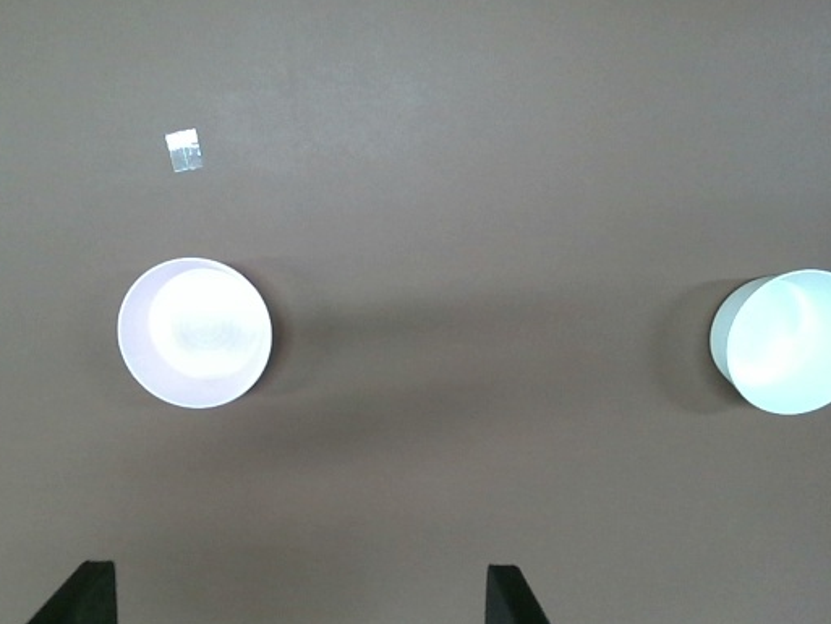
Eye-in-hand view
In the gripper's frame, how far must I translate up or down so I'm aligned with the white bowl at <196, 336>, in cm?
3.3 cm up
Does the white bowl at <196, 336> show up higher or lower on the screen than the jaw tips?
higher
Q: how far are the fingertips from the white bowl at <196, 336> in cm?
~38.3 cm
